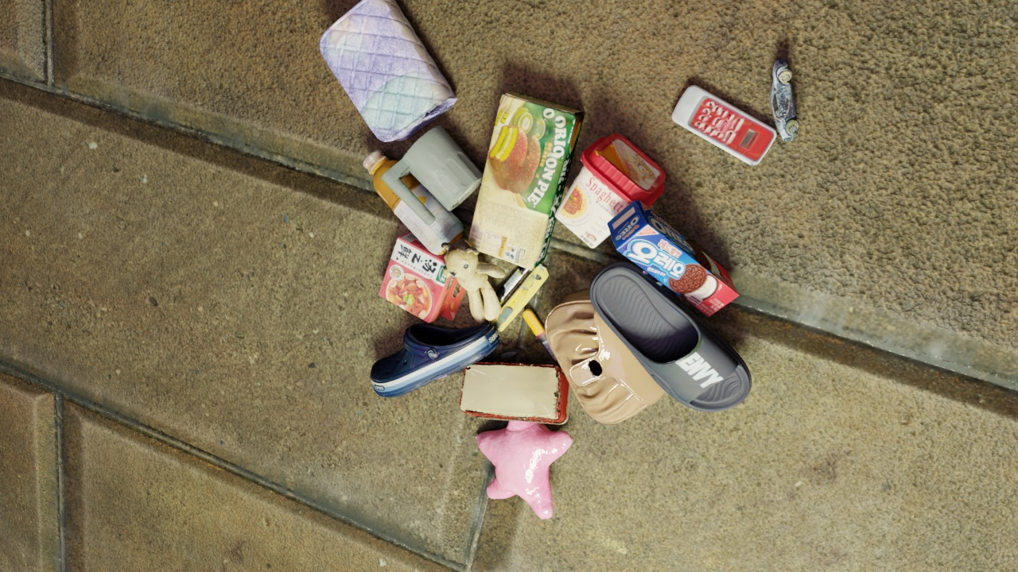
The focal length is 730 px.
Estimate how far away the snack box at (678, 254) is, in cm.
98.4
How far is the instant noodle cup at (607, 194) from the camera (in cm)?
102.0
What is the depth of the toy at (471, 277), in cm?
111.8
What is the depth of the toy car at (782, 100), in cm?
93.4
